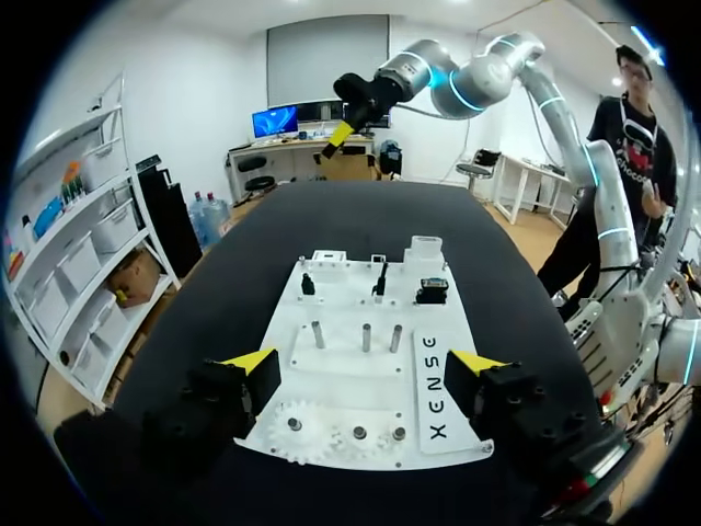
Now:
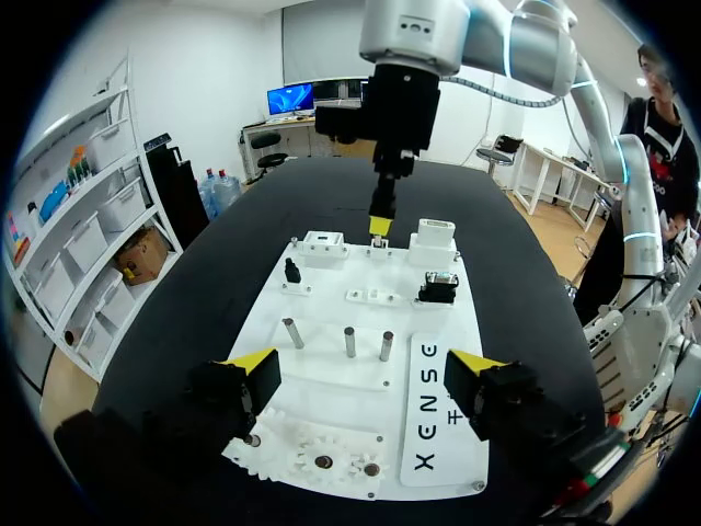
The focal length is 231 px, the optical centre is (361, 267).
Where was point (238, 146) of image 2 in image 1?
[224, 169]
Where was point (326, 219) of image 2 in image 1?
[328, 239]
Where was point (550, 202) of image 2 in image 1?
[531, 209]
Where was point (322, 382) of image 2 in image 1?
[344, 374]
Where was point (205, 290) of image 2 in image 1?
[221, 306]
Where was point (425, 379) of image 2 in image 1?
[429, 365]
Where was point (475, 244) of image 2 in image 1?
[461, 255]
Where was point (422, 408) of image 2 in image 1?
[429, 387]
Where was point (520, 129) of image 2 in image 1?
[498, 142]
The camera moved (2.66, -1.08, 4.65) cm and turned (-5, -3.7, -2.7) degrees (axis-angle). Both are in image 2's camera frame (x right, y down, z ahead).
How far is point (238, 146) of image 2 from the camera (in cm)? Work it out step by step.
In image 1: (224, 169)
Lens distortion: too large to triangulate
Depth ≈ 206.4 cm
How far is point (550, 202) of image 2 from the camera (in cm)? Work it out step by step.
In image 1: (531, 209)
Lens distortion: too large to triangulate
Depth ≈ 223.2 cm
